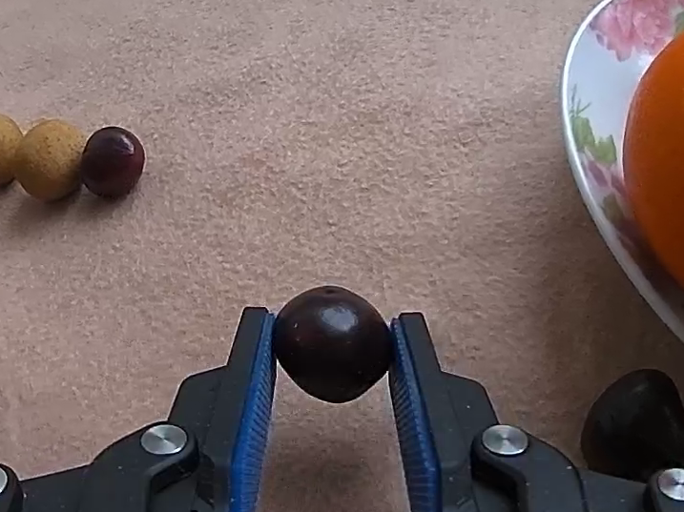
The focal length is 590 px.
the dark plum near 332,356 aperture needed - 24 millimetres
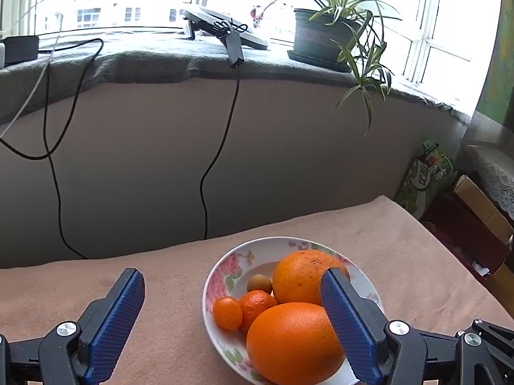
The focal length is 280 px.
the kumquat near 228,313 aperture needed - 25 millimetres
